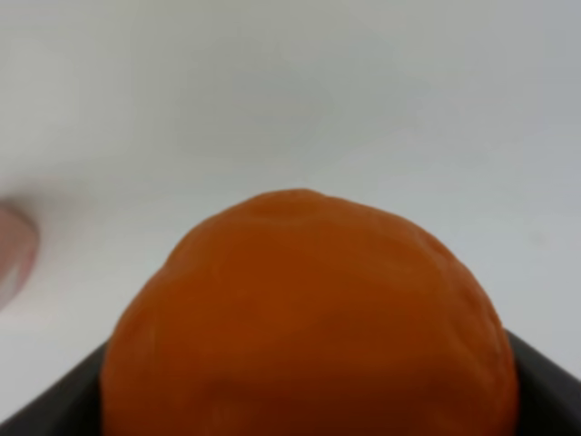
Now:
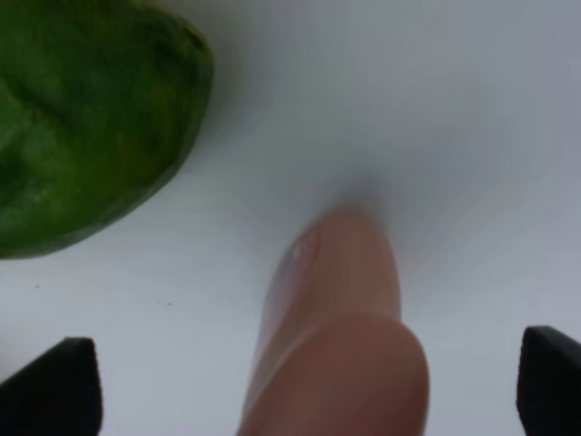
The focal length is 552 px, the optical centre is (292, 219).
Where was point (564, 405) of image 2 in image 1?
on the gripper
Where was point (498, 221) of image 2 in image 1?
[137, 220]
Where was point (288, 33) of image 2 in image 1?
out of view
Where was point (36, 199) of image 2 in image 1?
out of view
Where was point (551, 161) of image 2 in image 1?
[178, 179]
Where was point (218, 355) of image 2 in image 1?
out of view
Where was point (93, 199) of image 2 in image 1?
out of view
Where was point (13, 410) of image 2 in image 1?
on the gripper
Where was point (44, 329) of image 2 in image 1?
out of view
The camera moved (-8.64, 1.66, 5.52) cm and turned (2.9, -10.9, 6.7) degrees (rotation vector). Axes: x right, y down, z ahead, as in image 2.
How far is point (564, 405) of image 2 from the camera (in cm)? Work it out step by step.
Match in image 1: it moves with the camera, so can't triangulate
Depth ~ 10.1 cm
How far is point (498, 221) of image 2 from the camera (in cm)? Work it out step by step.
Match in image 1: (137, 220)
Lens distortion: small
With the camera's turn undone = (137, 220) rotated by (-2.9, 10.9, -6.7) degrees = (248, 259)
Shift in x = 248 - 498 = -250 px
Pixels from centre = 248 - 292 = -44 px
Depth = (focal length * move right - pixels from centre * move ahead) / shift = (552 * (-8.64) - (-44) * 5.52) / (-250) = (-4769.28 - (-242.88)) / (-250) = -4526.4 / (-250) = 18.1 cm
